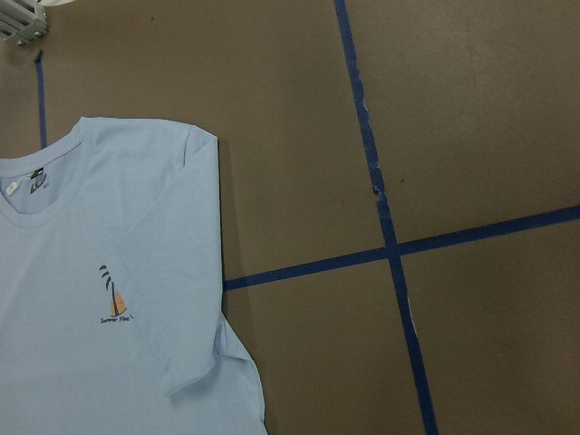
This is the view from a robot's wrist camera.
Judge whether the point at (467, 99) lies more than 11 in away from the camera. Yes.
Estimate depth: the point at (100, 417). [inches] 17.4
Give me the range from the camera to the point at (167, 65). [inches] 18.8
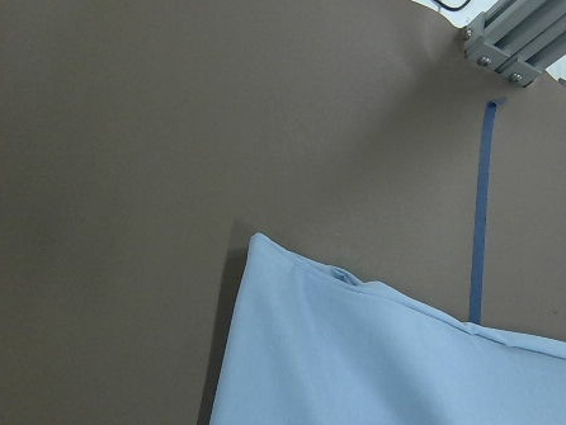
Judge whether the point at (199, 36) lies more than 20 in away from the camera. No.
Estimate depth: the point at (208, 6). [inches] 15.7
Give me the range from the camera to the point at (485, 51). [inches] 18.1
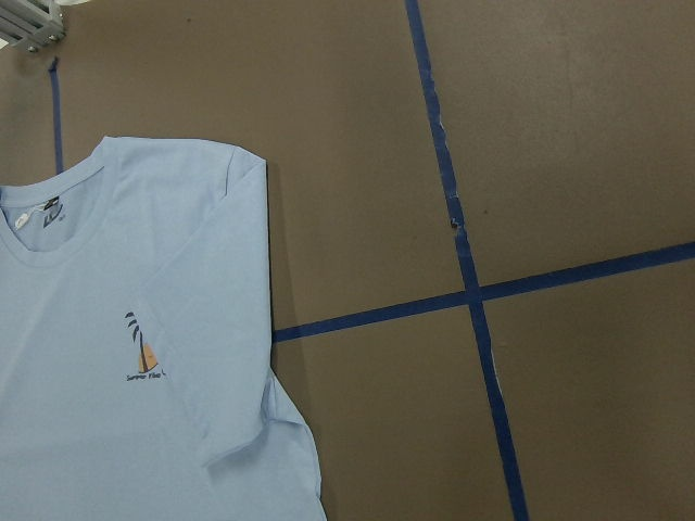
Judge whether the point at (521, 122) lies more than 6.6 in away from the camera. Yes.
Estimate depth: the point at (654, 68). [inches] 13.2
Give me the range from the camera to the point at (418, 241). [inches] 14.9
